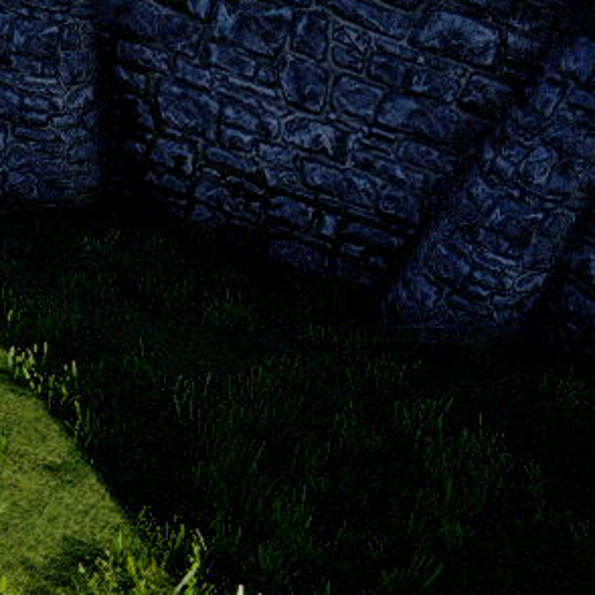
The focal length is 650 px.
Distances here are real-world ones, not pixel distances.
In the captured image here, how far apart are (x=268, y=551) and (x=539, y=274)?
6.41m

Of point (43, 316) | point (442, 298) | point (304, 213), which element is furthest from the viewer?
point (304, 213)

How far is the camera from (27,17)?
33.8ft

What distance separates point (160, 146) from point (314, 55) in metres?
3.32

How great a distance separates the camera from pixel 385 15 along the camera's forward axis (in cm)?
993

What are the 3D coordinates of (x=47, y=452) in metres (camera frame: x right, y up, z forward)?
(-2.49, -1.56, 6.23)

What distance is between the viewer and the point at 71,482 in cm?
597

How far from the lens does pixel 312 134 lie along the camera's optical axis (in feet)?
36.7

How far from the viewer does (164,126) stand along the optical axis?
1186 centimetres

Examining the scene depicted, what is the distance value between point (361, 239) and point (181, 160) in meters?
3.59

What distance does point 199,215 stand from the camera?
12.7 meters

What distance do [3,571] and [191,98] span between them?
856 cm

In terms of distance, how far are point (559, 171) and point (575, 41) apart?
1.65m

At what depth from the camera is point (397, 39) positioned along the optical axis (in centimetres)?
1006

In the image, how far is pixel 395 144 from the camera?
1091 centimetres

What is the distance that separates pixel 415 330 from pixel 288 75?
14.9 ft

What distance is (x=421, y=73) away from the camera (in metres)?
10.2

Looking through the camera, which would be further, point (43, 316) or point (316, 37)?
point (316, 37)

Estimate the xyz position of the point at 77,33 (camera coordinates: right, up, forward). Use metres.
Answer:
(-3.47, 4.07, 10.70)

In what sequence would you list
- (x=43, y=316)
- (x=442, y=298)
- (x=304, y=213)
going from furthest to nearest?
1. (x=304, y=213)
2. (x=442, y=298)
3. (x=43, y=316)

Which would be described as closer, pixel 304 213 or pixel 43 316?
pixel 43 316

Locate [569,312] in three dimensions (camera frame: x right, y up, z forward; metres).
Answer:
(4.32, -0.31, 10.46)
